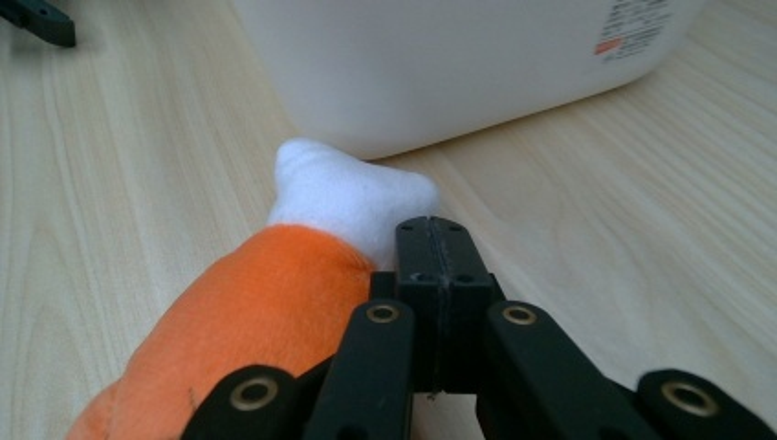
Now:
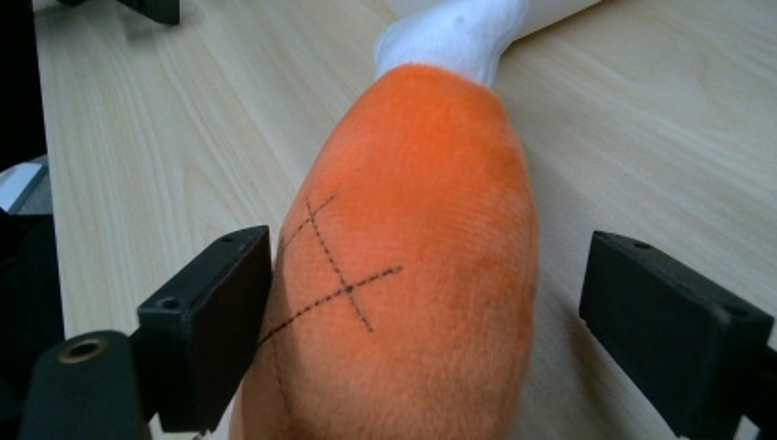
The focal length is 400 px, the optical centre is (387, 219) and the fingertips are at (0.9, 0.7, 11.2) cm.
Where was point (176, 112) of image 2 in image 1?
[45, 156]
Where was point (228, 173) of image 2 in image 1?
[83, 243]
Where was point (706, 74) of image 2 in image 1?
[559, 224]
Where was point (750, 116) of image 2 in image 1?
[584, 277]
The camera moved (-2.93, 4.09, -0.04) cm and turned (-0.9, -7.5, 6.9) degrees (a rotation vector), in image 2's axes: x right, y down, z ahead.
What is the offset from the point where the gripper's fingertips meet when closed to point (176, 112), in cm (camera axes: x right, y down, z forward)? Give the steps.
Same point in image 1: (45, 156)
Lens distortion: small
Corrected for the turn = (45, 156) rotated by (0.9, 7.5, -6.9) degrees = (122, 191)
Parallax in y = 191 - 112 = 79 px
Pixels from centre = 191 - 219 = -28 px
Depth = (focal length · move down - pixels from centre · move ahead) / parallax = (400 · 4.09 - (-28) · (-0.04)) / 79 = (1636 - 1.12) / 79 = 1634.88 / 79 = 20.7 cm
Right of the camera = (x - centre x) · depth / focal length = (176 - 387) · 20.7 / 400 = -10.9 cm
Down from the camera = (y - centre y) · depth / focal length = (112 - 219) · 20.7 / 400 = -5.5 cm
Offset = (right, down, depth) - fingertips = (-10.9, -5.5, 20.7) - (0.9, 0.7, 11.2) = (-11.8, -6.2, 9.5) cm
Would closing now pinch that exact spot? no
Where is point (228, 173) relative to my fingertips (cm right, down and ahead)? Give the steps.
Same point in image 1: (83, 243)
Lens distortion: small
Corrected for the turn = (83, 243) rotated by (0.9, 7.5, -6.9) degrees = (163, 265)
Parallax in y = 265 - 173 = 92 px
Pixels from centre = 265 - 219 = 46 px
Depth = (focal length · move down - pixels from centre · move ahead) / parallax = (400 · 4.09 - 46 · (-0.04)) / 92 = (1636 - (-1.84)) / 92 = 1637.84 / 92 = 17.8 cm
Right of the camera = (x - centre x) · depth / focal length = (228 - 387) · 17.8 / 400 = -7.1 cm
Down from the camera = (y - centre y) · depth / focal length = (173 - 219) · 17.8 / 400 = -2.0 cm
Offset = (right, down, depth) - fingertips = (-7.1, -2.0, 17.8) - (0.9, 0.7, 11.2) = (-8.0, -2.7, 6.6) cm
Would closing now pinch that exact spot? no
